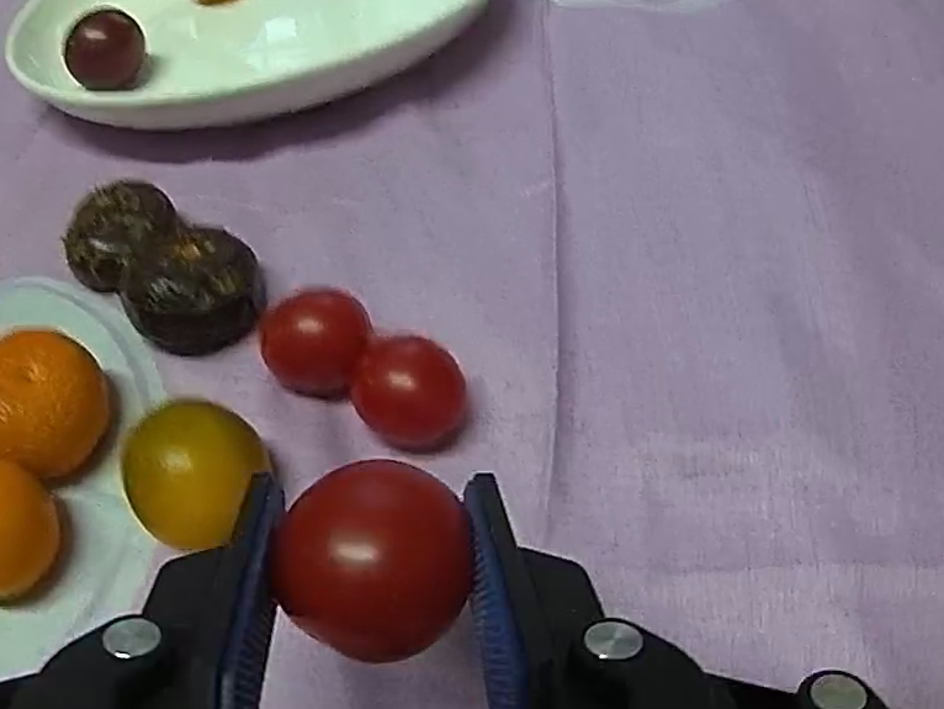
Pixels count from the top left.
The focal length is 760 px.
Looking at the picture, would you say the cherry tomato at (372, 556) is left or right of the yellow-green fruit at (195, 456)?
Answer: right
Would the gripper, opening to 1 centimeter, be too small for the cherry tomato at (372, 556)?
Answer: yes
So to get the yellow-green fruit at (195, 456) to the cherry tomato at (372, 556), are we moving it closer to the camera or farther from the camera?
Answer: closer
